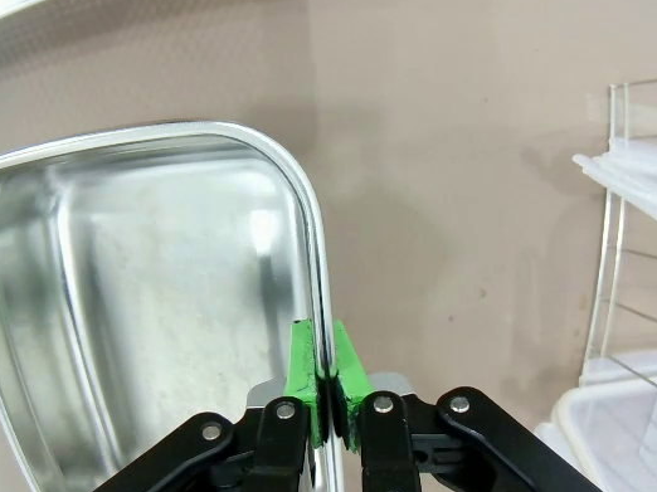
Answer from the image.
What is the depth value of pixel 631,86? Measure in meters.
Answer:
0.272 m.
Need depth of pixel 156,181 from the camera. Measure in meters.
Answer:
0.243 m.
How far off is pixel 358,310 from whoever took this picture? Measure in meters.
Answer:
0.279 m.
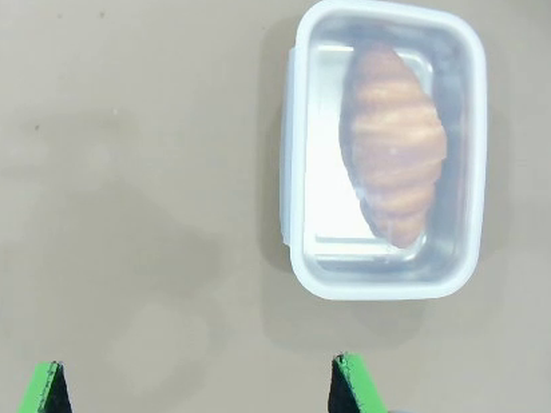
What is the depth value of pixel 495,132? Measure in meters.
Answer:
0.373 m.
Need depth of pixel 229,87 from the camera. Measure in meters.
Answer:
0.343 m.
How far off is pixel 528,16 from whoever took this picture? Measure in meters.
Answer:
0.366 m.
